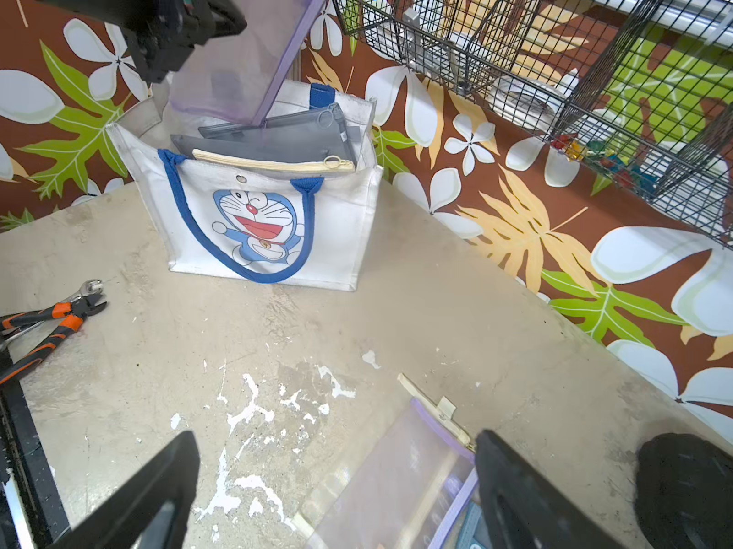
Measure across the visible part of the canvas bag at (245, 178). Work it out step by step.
True size: about 30.0 cm
Edges: (127, 168), (378, 190)
Apparent size = sqrt((378 - 127)^2 + (190 - 168)^2) = 252 px
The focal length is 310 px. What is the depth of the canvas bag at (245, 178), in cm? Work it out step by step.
Distance from the camera = focal length * true size / apparent size = 310 * 30.0 / 252 = 36.9 cm
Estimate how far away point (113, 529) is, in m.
0.06
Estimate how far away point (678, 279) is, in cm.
42.9
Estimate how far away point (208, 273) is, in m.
0.52
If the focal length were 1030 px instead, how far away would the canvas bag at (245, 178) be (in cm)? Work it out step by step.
Distance from the camera = focal length * true size / apparent size = 1030 * 30.0 / 252 = 122.6 cm
